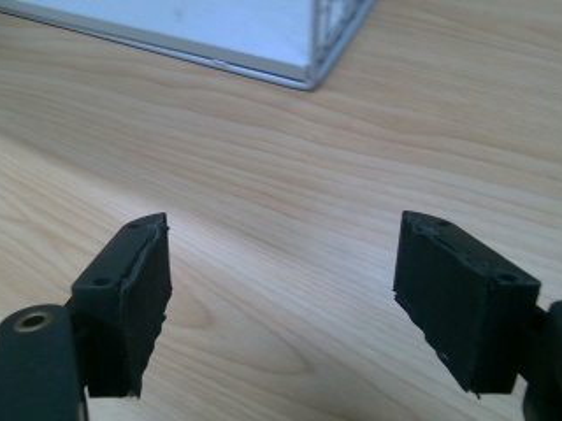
The actual distance between point (266, 34) and point (257, 325) is close to seven inches.
The range from the camera to point (266, 34) is nine inches.
As the crow flies, point (232, 51) to point (111, 355) is eight inches.
In camera coordinates, point (232, 51) has a depth of nine inches.
